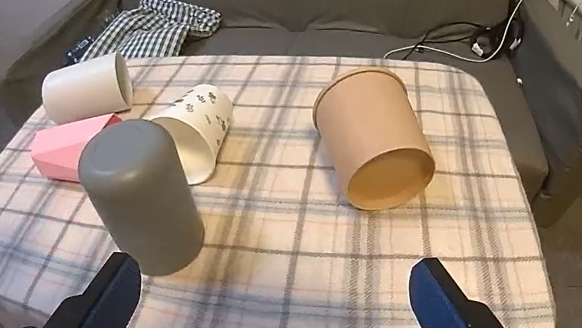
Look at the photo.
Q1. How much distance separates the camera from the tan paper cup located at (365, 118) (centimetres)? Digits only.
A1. 28.0

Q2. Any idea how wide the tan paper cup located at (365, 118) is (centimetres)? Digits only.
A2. 7.3

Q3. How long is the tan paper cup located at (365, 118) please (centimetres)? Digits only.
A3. 11.5

